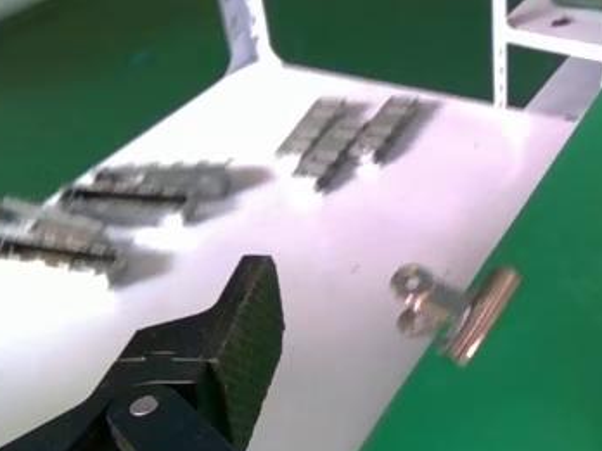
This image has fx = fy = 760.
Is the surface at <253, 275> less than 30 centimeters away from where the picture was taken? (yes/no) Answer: Yes.
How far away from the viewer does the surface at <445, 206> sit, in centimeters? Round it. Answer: 57 centimeters.
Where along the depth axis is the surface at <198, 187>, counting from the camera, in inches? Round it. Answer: 25 inches.
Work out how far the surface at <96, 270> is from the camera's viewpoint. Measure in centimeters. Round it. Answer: 57 centimeters.
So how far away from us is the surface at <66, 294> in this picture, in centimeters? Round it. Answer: 56 centimeters.
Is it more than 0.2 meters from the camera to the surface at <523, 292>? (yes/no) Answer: Yes.
